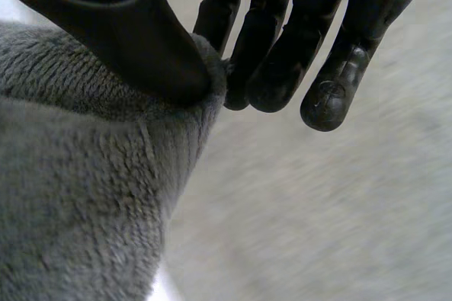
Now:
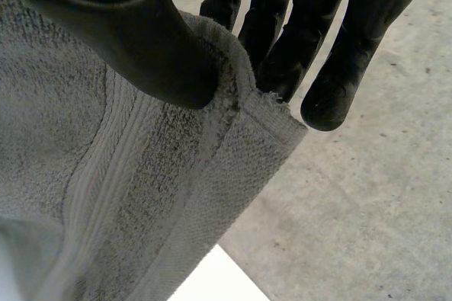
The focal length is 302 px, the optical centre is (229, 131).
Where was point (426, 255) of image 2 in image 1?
out of view
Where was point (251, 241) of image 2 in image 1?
[211, 294]
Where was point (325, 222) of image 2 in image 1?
[306, 295]
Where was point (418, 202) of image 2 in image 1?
[426, 300]
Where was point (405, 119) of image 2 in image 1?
[430, 195]
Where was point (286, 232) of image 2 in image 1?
[256, 293]
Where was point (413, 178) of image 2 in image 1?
[425, 269]
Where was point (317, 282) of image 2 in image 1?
out of view
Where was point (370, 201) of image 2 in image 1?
[365, 283]
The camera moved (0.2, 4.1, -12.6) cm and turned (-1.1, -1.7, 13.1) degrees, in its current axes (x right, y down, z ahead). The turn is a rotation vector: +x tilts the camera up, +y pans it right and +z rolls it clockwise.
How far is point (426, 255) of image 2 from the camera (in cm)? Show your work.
Match in image 1: out of view, so can't triangulate
Depth by eye ≈ 60.0 cm
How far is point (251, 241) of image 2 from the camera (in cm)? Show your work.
Match in image 1: (211, 294)
Lens distortion: small
Corrected for the turn = (211, 294) rotated by (1.1, 1.7, -13.1) degrees = (256, 286)
Parallax in y = 286 - 241 = 45 px
Pixels from centre = 286 - 131 = 155 px
Depth = (focal length · move down - pixels from centre · move ahead) / parallax = (302 · 4.1 - 155 · (-12.6)) / 45 = (1238.2 - (-1953)) / 45 = 3191.2 / 45 = 70.9 cm
